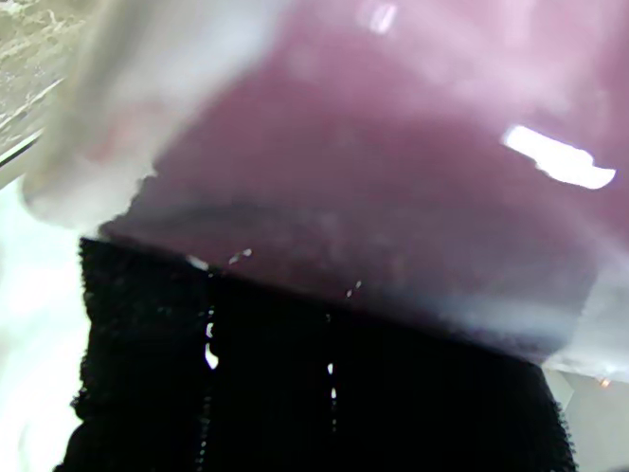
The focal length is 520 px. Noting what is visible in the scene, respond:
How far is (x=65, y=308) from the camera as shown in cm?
54.9

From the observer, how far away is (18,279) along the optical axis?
538 millimetres

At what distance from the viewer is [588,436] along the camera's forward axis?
2.240ft

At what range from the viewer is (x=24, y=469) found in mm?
515

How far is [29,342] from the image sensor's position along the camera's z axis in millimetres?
534

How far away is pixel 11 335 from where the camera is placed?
1.734 feet

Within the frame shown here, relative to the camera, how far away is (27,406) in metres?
0.524
